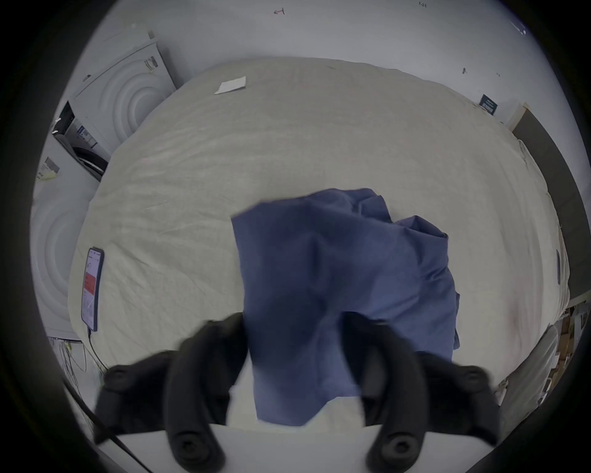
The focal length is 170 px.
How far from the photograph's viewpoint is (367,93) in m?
0.320

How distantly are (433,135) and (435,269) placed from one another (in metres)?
0.305

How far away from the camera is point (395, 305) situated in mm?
166

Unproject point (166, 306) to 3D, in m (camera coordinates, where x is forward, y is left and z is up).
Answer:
(0.169, 0.164, -0.088)

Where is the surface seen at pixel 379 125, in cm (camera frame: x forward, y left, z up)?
(26.1, -15.8, 21.1)

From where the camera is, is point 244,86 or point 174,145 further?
point 244,86

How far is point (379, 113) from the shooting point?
27.8 cm

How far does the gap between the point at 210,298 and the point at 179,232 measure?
0.331 feet

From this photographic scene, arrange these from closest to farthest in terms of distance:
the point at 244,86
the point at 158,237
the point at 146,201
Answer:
the point at 158,237
the point at 146,201
the point at 244,86

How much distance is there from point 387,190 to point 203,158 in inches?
11.48

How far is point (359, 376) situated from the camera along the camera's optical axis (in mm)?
71

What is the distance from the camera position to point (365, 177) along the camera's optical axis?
0.220 meters

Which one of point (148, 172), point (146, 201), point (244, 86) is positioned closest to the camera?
point (146, 201)

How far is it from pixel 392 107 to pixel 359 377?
1.586 ft

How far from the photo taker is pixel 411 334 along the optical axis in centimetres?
15.6

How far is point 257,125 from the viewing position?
26.4 centimetres

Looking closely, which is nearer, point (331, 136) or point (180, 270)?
point (180, 270)

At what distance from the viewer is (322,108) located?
0.921 ft

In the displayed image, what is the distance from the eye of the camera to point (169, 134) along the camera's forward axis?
0.288m

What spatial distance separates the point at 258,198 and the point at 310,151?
0.347ft

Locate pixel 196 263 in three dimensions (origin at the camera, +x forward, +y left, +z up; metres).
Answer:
(0.188, 0.120, -0.032)

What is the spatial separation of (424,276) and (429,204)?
4.19 inches

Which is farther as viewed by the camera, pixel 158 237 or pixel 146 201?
pixel 146 201
